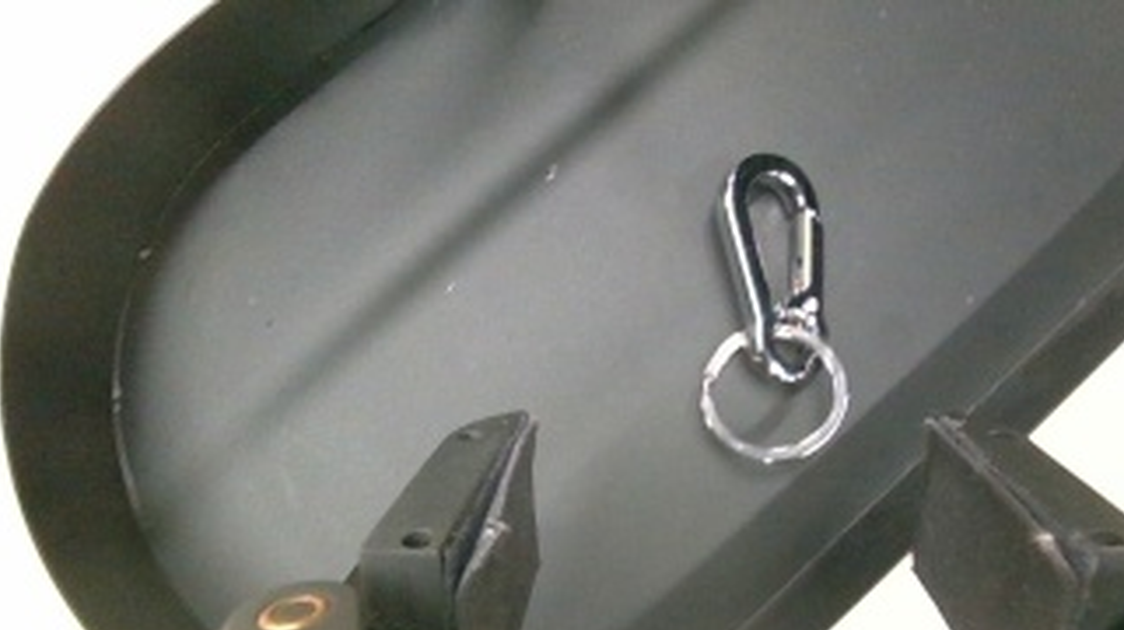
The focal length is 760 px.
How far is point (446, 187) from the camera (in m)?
0.16
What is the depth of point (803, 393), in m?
0.17
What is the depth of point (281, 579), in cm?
15.3
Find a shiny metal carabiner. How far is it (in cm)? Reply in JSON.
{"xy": [765, 173], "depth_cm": 16.8}
